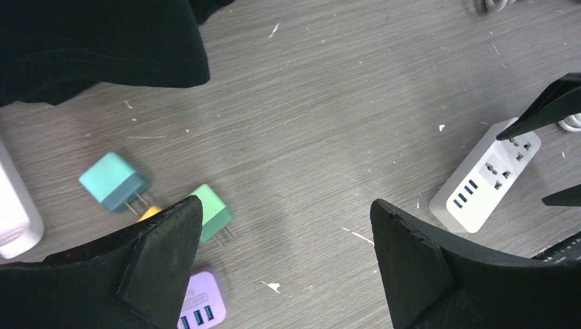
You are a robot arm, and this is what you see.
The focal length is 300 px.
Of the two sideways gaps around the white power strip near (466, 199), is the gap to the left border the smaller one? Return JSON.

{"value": "no"}

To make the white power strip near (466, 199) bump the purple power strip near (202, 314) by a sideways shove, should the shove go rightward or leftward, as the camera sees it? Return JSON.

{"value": "leftward"}

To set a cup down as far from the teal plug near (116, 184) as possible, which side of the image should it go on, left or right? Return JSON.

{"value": "right"}

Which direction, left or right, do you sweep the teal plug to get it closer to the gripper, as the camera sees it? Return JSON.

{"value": "right"}

